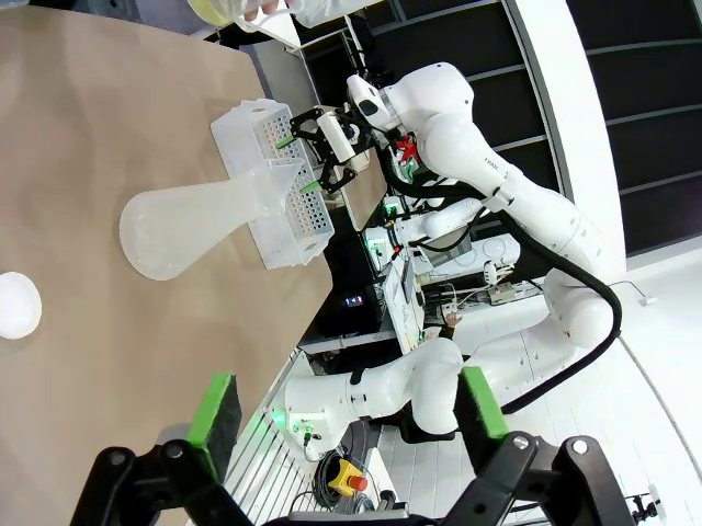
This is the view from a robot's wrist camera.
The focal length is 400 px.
How far is it from the spot at pixel (555, 420) over to the white round cap at (17, 304) (cm)? Digits only.
Answer:
320
Hey, which is nearer the camera, the spot at pixel (274, 375) or the spot at pixel (625, 343)?
Answer:
spot at pixel (274, 375)
I'm trying to figure out how much farther back the spot at pixel (371, 215) is than the white round cap at (17, 304). Any idea (cm)? Digits only.
Answer:
184
depth of the spot at pixel (555, 420)
Give it in cm. Digits only.
Answer:
260
